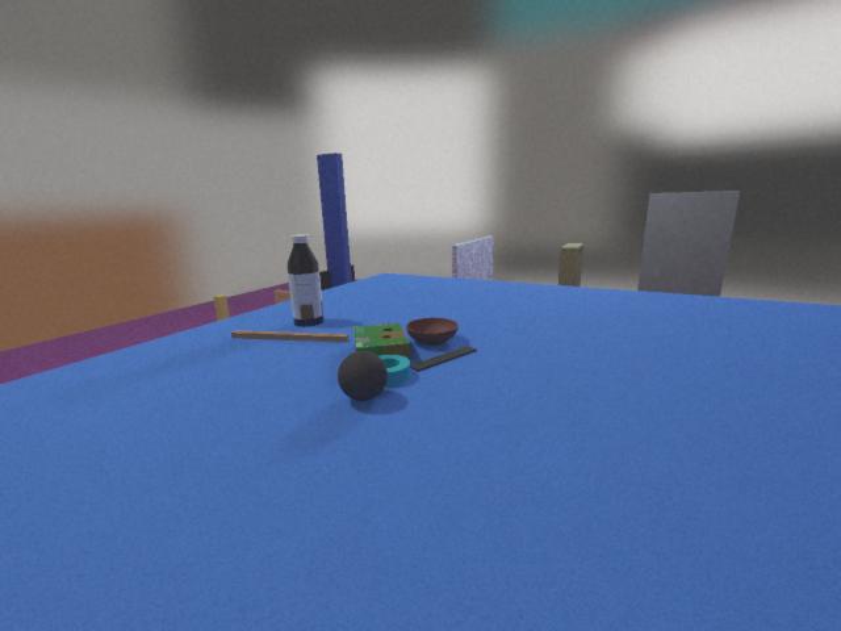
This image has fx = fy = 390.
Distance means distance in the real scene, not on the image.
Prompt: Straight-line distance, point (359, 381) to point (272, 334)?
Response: approximately 30.8 cm

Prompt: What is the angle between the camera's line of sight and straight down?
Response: approximately 74°

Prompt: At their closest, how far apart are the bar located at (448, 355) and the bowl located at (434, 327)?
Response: approximately 2.4 cm

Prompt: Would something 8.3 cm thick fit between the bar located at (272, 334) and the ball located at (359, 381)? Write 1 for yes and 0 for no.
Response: 1

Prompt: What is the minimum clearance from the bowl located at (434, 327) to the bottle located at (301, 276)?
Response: approximately 19.6 cm

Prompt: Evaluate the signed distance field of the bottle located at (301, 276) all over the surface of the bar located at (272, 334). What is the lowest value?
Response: approximately 6.0 cm

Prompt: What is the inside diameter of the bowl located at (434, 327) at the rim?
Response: approximately 8.1 cm

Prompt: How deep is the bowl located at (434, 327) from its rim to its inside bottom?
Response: approximately 2.6 cm

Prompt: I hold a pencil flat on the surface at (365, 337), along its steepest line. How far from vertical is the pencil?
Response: approximately 90°

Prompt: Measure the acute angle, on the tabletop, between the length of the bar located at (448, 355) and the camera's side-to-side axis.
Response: approximately 39°

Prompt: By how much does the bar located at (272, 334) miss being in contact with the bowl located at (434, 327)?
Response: approximately 9.9 cm

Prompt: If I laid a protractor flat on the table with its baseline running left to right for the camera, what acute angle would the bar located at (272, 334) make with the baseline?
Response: approximately 10°

